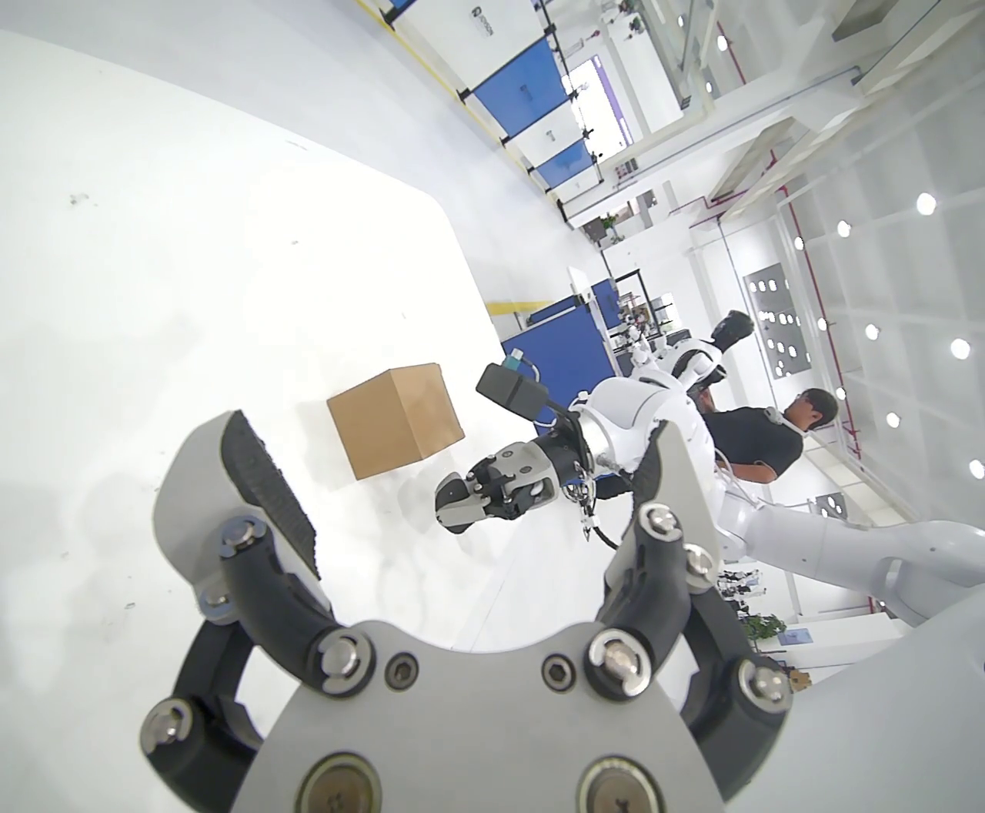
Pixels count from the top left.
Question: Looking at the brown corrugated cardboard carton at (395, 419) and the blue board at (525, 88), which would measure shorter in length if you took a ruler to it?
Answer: The brown corrugated cardboard carton.

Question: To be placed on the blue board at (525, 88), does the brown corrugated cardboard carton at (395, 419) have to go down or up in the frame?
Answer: Up.

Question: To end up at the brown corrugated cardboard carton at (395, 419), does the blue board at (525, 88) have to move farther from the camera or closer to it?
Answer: Closer.

